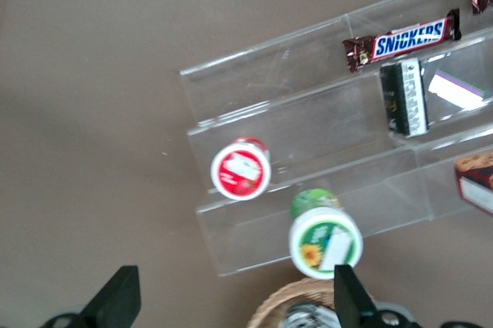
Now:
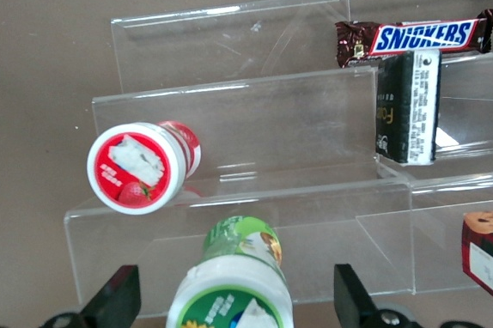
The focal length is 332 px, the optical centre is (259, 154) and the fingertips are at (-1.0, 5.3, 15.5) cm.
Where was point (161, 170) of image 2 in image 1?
[258, 169]
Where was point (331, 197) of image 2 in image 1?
[365, 166]
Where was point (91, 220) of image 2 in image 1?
[214, 211]
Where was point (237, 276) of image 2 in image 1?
[324, 215]
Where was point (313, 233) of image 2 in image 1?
[357, 192]
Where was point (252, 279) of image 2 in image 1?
[332, 215]
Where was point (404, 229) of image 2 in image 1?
[417, 178]
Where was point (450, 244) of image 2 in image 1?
[449, 182]
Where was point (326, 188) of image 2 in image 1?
[360, 161]
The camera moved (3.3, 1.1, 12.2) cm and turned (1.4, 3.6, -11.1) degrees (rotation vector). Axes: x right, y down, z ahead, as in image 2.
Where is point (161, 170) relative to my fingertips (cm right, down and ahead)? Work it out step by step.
Same point in image 1: (258, 169)
Lens distortion: small
Corrected for the turn = (258, 169) rotated by (-1.4, -3.6, 11.1) degrees = (234, 175)
Disparity in x = 234 - 161 = 73 px
Pixels from centre = 234 - 259 = -25 px
Depth = (focal length * move right - pixels from centre * move ahead) / disparity = (332 * 3.3 - (-25) * 12.2) / 73 = (1095.6 - (-305)) / 73 = 1400.6 / 73 = 19.2 cm
Right of the camera = (x - centre x) * depth / focal length = (161 - 259) * 19.2 / 332 = -5.7 cm
Down from the camera = (y - centre y) * depth / focal length = (170 - 154) * 19.2 / 332 = 0.9 cm
Offset = (right, down, depth) - fingertips = (-5.7, 0.9, 19.2) - (-1.0, 5.3, 15.5) = (-4.7, -4.4, 3.7) cm
Is that point where the fingertips would close? no
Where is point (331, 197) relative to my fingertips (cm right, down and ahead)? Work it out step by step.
Same point in image 1: (365, 166)
Lens distortion: small
Corrected for the turn = (365, 166) rotated by (-1.4, -3.6, 11.1) degrees = (338, 192)
Disparity in x = 338 - 331 = 7 px, too small to triangulate
Estimated depth ~ 22.0 cm
Right of the camera = (x - centre x) * depth / focal length = (331 - 259) * 22.0 / 332 = 4.8 cm
Down from the camera = (y - centre y) * depth / focal length = (197 - 154) * 22.0 / 332 = 2.8 cm
Offset = (right, down, depth) - fingertips = (4.8, 2.8, 22.0) - (-1.0, 5.3, 15.5) = (5.8, -2.5, 6.5) cm
Is that point where the fingertips would close? no
